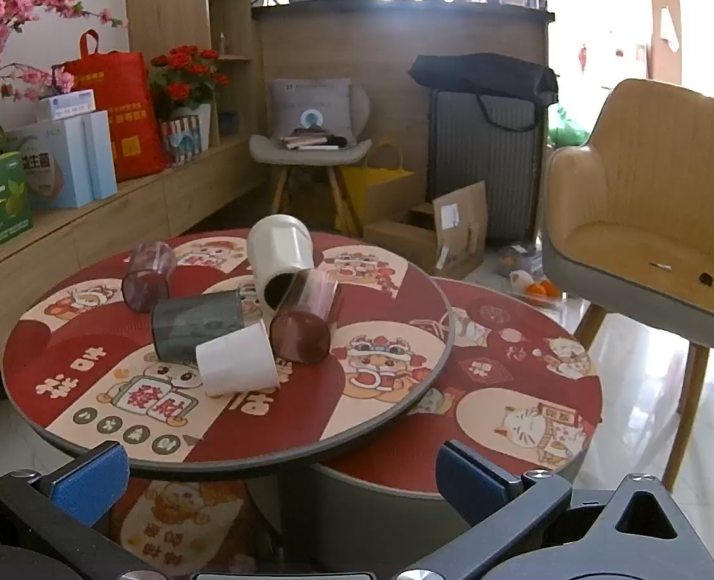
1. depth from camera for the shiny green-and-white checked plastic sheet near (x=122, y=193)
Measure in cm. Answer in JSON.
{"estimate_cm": null}
2. Where in the image can you see a pink translucent cup? Answer in JSON.
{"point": [308, 321]}
3. Find a round red table and give the pixel. Answer in JSON.
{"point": [64, 359]}
4. If I'm looking through this camera, how far away is the yellow armchair? Measure in cm. Answer in JSON.
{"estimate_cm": 95}
5. Find the depth of the grey translucent cup. Measure in cm. Answer in JSON.
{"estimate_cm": 43}
